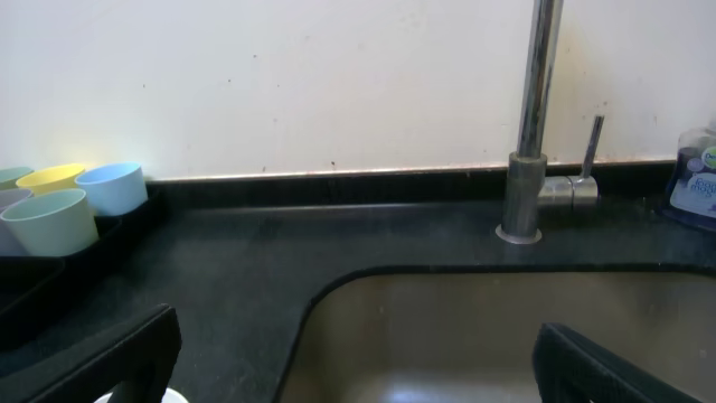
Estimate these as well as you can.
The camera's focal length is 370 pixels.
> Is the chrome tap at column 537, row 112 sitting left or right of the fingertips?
right
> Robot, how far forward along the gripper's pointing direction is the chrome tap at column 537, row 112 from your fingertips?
approx. 31.1 cm
